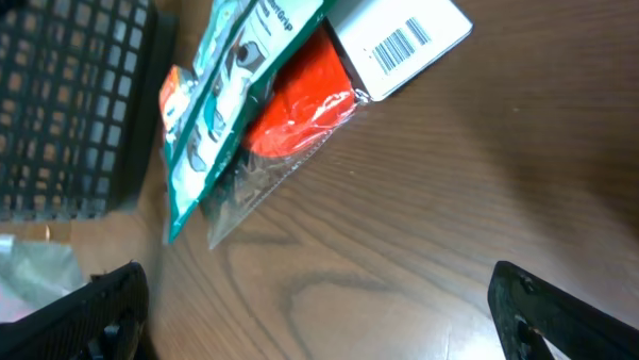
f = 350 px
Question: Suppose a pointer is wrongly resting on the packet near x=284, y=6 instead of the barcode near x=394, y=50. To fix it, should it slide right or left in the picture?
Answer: right

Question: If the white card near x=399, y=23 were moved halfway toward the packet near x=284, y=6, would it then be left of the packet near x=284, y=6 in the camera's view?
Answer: no

